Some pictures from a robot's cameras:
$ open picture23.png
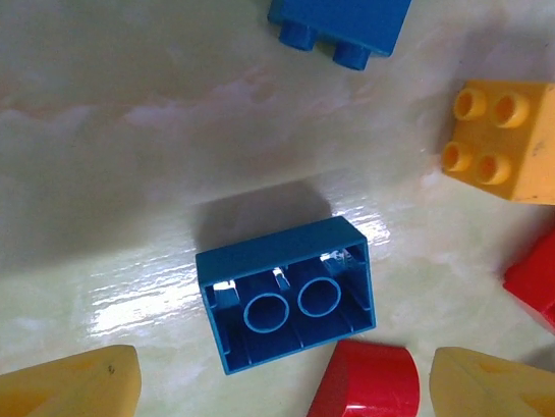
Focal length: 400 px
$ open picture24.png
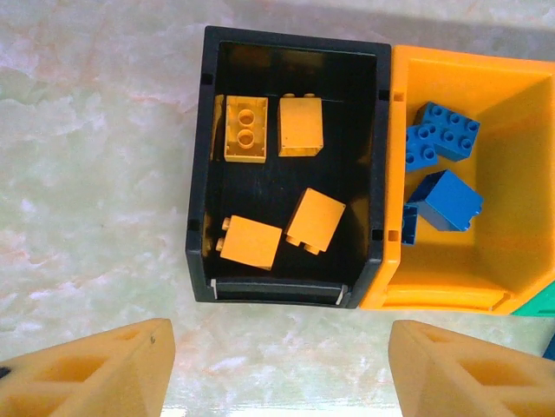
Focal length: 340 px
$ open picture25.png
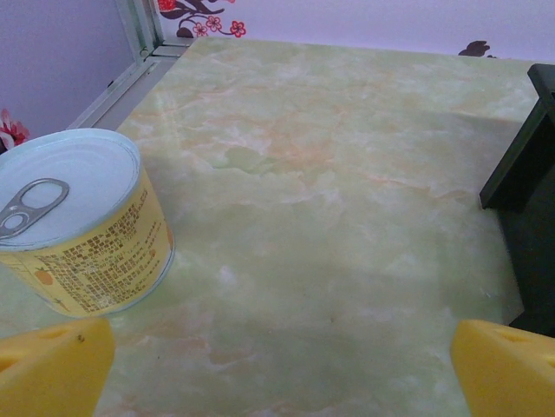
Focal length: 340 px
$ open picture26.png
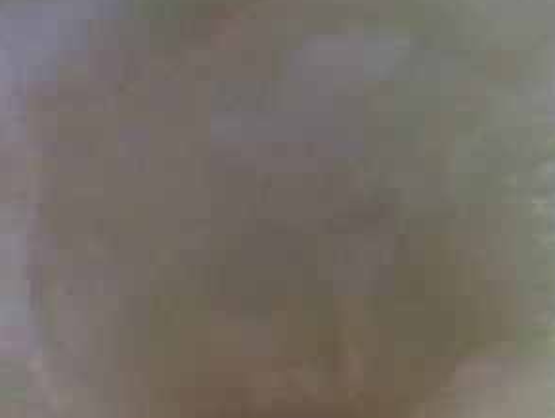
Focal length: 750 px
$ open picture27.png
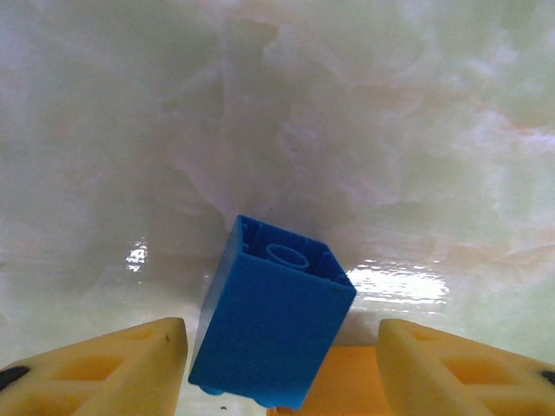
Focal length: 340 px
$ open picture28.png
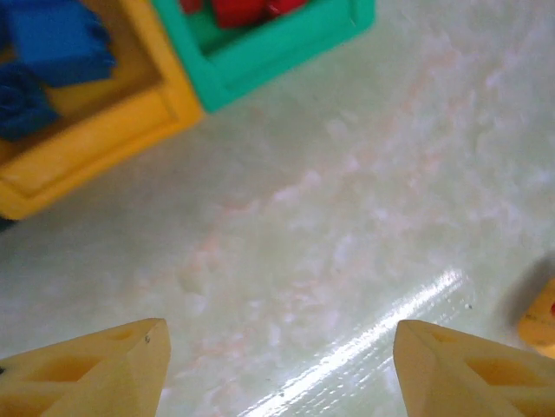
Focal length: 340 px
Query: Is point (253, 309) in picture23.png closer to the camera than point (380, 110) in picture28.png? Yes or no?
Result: yes
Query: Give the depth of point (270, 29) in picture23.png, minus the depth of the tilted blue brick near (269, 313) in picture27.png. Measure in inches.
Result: 1.1 inches
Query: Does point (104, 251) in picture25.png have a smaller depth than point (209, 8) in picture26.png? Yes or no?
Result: no
